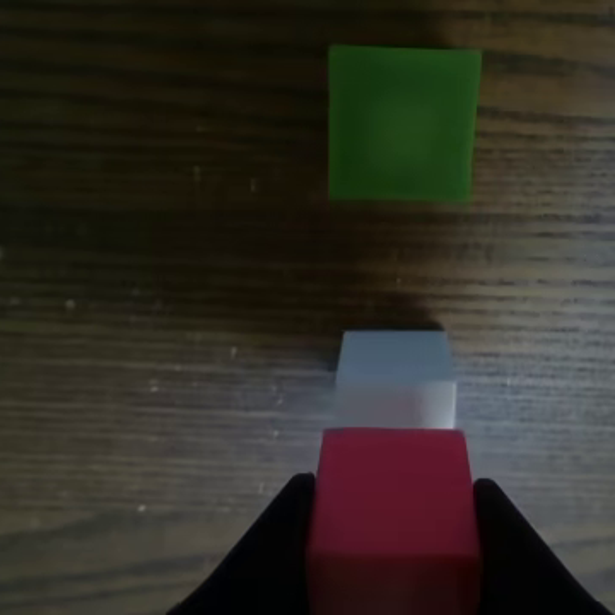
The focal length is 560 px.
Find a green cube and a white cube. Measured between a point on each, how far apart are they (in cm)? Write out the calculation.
Green cube: pixel (404, 123), depth ~ 9.7 cm
White cube: pixel (398, 381), depth ~ 11.1 cm
Gap in the image plane ~ 4.7 cm
Depth gap = 11.1 - 9.7 = 1.4 cm
Straight-line distance = sqrt(gap in the image plane**2 + depth gap**2) = sqrt(4.7**2 + 1.4**2) = 4.9 cm
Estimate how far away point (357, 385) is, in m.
0.11
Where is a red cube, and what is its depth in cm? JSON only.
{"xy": [392, 533], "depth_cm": 7.9}
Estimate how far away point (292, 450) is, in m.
0.15
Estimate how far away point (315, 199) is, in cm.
12.7
